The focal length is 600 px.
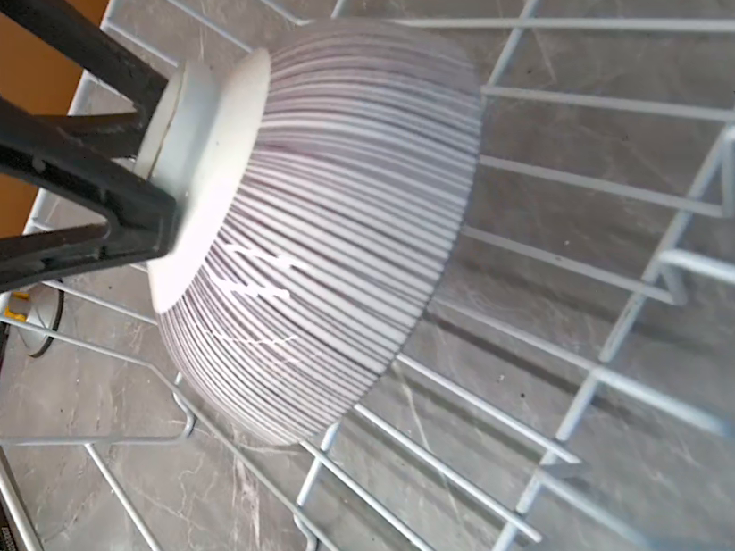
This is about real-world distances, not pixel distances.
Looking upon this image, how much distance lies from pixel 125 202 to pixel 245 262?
0.030 metres

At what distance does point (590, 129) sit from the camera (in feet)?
0.840

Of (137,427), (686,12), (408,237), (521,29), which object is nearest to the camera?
(408,237)

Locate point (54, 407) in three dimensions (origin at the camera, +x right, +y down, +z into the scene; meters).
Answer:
(-0.257, 0.102, 0.446)

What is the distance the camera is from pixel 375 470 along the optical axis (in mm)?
263

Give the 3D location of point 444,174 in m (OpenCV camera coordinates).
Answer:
(0.013, -0.018, 0.128)

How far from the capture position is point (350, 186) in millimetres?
125

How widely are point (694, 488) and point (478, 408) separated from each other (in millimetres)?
69

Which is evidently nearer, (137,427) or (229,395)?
(229,395)

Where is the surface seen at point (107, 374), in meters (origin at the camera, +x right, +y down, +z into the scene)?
(-0.192, 0.068, 0.409)

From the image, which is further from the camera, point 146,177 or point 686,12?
point 686,12

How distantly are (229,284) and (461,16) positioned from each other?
0.224 meters

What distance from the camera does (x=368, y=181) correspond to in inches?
4.92

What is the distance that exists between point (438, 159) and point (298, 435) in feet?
0.213

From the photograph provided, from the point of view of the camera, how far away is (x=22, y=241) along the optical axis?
5.01 inches

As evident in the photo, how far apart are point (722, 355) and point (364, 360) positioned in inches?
5.21

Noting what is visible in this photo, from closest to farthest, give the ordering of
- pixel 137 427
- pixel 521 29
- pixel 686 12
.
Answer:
pixel 686 12
pixel 521 29
pixel 137 427

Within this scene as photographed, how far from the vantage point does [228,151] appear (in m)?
0.130

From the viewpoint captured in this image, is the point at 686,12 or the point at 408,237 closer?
the point at 408,237

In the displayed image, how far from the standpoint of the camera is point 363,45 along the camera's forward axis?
0.137 metres

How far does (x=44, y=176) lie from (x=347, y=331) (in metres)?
0.070

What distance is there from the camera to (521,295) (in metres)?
0.251

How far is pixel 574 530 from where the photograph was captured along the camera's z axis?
0.712 feet
